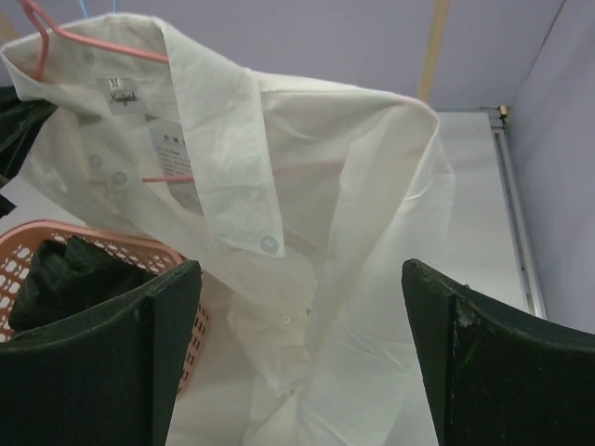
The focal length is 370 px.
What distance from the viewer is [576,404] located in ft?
0.187

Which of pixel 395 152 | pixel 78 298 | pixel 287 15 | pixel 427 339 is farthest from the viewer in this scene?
pixel 287 15

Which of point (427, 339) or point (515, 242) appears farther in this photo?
point (515, 242)

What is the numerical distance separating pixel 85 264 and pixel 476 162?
67.7 centimetres

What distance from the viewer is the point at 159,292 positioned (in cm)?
10.6

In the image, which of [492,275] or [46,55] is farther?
[492,275]

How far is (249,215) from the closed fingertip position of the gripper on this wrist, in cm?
7.5

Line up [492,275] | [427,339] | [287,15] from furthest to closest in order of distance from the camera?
[287,15] > [492,275] > [427,339]

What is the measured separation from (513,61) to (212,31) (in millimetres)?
596

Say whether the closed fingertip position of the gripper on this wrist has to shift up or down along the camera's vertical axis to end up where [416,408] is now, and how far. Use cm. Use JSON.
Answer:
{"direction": "down", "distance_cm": 22.7}

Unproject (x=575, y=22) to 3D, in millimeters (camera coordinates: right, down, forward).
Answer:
(422, -318, 560)

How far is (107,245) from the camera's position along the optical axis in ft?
1.618

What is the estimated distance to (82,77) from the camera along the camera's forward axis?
0.238 m

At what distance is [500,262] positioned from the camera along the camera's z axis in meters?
0.582

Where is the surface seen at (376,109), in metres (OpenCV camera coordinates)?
(0.039, -0.063, 0.194)

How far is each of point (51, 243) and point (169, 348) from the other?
49.6cm

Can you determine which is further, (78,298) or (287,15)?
(287,15)

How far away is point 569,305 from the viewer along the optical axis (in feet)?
1.702

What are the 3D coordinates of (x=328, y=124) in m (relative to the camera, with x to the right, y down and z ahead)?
(0.014, -0.059, 0.206)

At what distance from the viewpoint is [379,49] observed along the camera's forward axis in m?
0.714

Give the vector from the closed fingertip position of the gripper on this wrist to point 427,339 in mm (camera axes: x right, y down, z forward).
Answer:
(42, 21, -29)

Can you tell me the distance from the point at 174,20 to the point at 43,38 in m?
0.603

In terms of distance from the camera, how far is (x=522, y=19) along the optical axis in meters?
0.633

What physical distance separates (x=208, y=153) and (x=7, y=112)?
0.490ft

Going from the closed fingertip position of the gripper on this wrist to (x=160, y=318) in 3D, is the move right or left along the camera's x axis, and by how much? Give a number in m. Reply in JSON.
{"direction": "left", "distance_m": 0.041}

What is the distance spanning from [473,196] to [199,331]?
51.6 cm

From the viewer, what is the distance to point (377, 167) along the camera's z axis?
21.1cm
